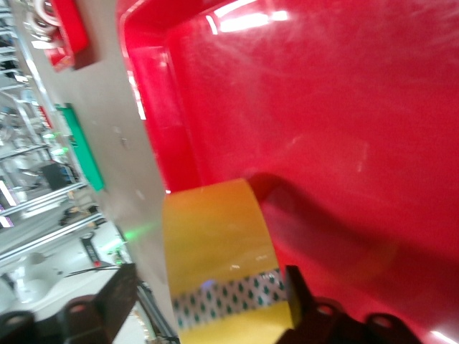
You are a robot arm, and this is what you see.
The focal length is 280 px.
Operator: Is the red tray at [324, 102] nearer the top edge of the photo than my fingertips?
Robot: yes
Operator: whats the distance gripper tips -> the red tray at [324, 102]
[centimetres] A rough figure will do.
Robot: 11
